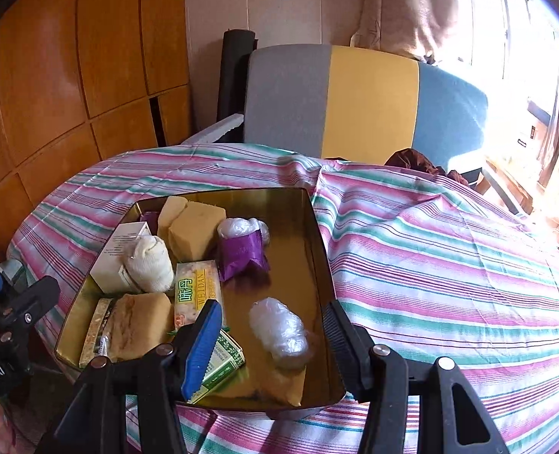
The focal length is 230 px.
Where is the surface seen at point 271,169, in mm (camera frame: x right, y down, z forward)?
(-16, -124, 494)

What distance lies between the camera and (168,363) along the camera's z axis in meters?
0.065

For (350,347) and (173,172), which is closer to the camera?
(350,347)

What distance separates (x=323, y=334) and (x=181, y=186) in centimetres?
40.0

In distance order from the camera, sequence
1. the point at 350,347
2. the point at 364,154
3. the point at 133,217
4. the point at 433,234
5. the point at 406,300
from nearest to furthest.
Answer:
the point at 350,347 → the point at 406,300 → the point at 133,217 → the point at 433,234 → the point at 364,154

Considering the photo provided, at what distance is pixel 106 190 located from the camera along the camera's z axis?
18.85 inches

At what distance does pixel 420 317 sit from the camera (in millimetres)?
226

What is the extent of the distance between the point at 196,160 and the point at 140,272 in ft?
1.298

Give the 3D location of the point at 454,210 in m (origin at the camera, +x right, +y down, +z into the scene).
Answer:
(0.382, -0.044, 0.405)

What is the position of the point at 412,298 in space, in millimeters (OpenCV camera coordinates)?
(166, 86, 247)

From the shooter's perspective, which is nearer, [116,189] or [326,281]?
[326,281]

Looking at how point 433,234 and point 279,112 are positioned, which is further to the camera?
point 279,112

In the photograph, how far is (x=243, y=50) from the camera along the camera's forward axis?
3.038 feet

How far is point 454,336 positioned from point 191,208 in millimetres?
380

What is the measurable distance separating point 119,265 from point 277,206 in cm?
23.3

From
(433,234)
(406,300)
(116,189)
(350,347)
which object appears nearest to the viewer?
(350,347)

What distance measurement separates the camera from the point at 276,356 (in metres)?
0.171

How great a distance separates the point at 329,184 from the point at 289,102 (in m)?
0.655

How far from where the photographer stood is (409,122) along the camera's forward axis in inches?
30.72

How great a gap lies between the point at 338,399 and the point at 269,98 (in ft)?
3.503

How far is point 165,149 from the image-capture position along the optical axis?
59.7 cm

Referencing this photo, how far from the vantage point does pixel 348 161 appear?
59.3cm

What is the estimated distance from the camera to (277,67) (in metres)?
0.864
